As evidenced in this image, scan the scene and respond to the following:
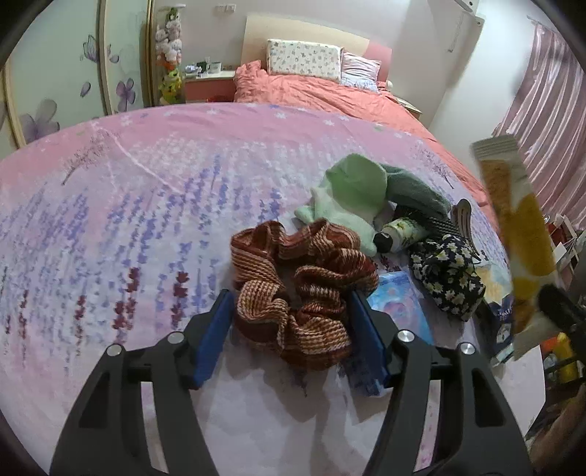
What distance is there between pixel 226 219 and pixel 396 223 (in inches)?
5.22

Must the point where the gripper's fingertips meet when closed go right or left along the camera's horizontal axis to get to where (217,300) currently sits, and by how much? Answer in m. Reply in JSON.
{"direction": "left", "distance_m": 0.036}

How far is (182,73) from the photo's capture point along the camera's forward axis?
4.253 feet

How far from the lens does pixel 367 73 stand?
1.585 m

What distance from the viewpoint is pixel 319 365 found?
8.9 cm

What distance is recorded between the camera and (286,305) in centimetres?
10.2

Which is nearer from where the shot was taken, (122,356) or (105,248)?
(122,356)

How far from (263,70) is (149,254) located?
1754 millimetres

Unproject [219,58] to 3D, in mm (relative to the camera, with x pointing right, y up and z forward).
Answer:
(-629, 1547, 1389)

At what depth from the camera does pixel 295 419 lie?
0.291ft

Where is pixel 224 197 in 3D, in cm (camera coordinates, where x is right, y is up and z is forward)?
(-5.6, 3.4, 17.7)

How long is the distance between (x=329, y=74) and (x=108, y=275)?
2.018 metres

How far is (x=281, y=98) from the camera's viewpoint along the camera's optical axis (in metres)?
1.044

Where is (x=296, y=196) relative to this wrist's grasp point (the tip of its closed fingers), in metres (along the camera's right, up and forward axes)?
(0.004, 0.071, 0.062)

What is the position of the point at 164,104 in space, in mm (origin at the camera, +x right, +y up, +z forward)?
(-1097, 1152, 1452)

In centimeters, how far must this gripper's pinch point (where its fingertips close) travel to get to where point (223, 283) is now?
4.3

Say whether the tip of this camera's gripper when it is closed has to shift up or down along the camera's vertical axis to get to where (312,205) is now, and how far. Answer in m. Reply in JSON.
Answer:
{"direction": "up", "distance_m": 0.062}

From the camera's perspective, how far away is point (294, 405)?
0.308 feet

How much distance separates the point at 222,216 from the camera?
16.4 centimetres

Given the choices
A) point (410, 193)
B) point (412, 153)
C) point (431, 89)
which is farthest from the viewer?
point (431, 89)

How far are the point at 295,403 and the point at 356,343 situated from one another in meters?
0.047

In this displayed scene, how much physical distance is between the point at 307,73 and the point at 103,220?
1877 mm

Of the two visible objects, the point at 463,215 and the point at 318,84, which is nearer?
the point at 463,215

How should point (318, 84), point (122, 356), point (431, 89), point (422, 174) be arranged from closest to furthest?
point (122, 356)
point (422, 174)
point (318, 84)
point (431, 89)

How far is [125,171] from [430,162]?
1.448ft

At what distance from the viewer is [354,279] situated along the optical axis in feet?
0.349
